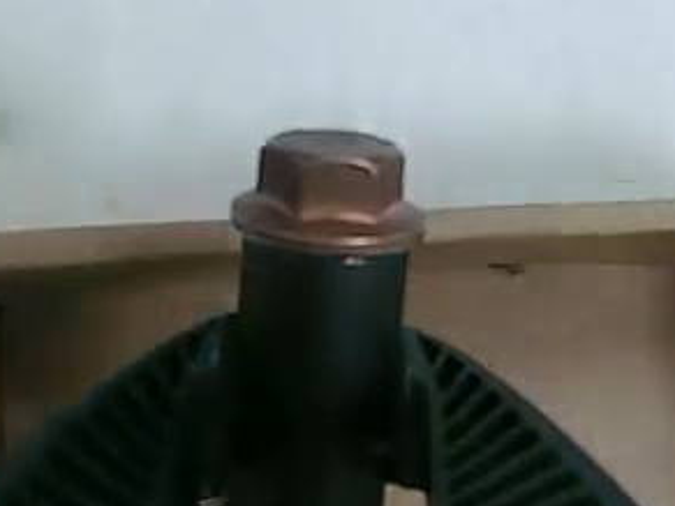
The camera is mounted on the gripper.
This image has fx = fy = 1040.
[request] Let me check the distance from the black sleeve near (315, 343) to the open cardboard box near (643, 236).
[reply] It's about 6.7 centimetres.
[request] Let me know the depth of the spot at pixel (269, 454).
[reply] That's 12.8 centimetres.
[request] Tell me the distance from the viewpoint to the copper bolt near (329, 190).
[reply] Approximately 11.9 centimetres.
[request] Q: distance between the copper bolt near (329, 190) and the spot at pixel (329, 236)?
[reply] approx 0.5 centimetres
